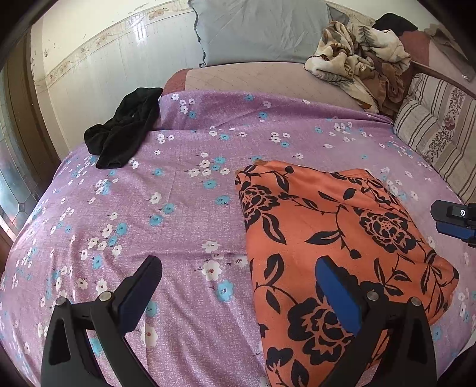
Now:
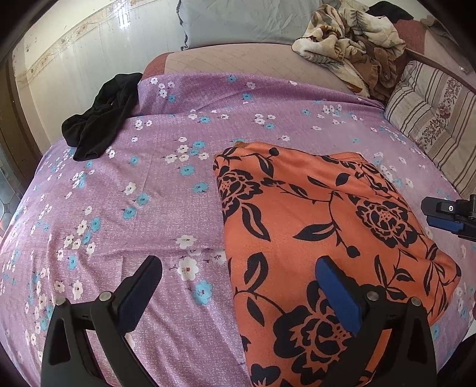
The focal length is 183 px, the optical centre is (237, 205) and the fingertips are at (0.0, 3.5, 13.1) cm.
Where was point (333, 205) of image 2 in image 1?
[340, 216]
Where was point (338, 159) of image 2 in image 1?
[346, 175]
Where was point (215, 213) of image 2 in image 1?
[236, 223]
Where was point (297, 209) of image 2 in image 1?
[308, 219]
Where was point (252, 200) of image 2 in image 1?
[271, 211]
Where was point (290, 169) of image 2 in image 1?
[303, 185]
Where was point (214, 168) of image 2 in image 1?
[236, 183]
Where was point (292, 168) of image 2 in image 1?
[305, 184]
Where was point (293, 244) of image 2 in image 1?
[305, 247]
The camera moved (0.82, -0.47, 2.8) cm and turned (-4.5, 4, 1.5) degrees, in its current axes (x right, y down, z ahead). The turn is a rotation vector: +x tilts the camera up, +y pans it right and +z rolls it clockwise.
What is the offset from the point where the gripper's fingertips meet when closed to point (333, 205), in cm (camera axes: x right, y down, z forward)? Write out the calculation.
Same point in image 1: (340, 216)
Lens distortion: too large to triangulate
Depth ≈ 14.5 cm
Right of the camera ≈ 8.5 cm
Down from the camera ≈ 0.0 cm
From the fingertips = (right, down, depth) − fingertips = (8.5, 0.0, 14.5) − (0.0, 3.5, 13.1) = (8.5, -3.5, 1.4) cm
Between the fingers? no
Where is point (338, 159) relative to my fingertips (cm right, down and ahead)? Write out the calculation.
Same point in image 1: (346, 175)
Lens distortion: too large to triangulate
Depth ≈ 22.9 cm
Right of the camera ≈ 14.6 cm
Down from the camera ≈ -6.6 cm
From the fingertips = (right, down, depth) − fingertips = (14.6, -6.6, 22.9) − (0.0, 3.5, 13.1) = (14.6, -10.1, 9.8) cm
Between the fingers? no
